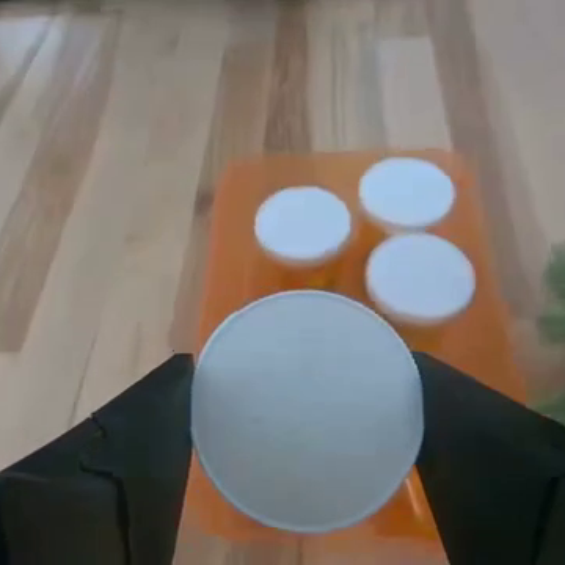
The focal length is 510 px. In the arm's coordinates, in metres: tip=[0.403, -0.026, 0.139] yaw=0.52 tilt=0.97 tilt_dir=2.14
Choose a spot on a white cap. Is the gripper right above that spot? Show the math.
White cap: at (309, 410)
Going straight down, the gripper lands at: (299, 372)
Gap right in the image ≈ 0.001 m
Gap up in the image ≈ -0.012 m
Image right, in the arm's axes = (cos(yaw), sin(yaw)) = (cos(0.52), sin(0.52)) = (0.868, 0.497)
Image up, in the arm's axes = (-sin(yaw), cos(yaw)) = (-0.497, 0.868)
Move = gap right · image right + gap up · image up = 0.001 · (0.868, 0.497) + (-0.012) · (-0.497, 0.868) = (0.007, -0.010) m
Target = tip + move = (0.403, -0.026) + (0.007, -0.010) = (0.410, -0.036) m
Distance to move = √(0.007² + (-0.010)²) = 0.012 m
Lined up (within 0.02 m)? 0.012 < 0.02, so yes
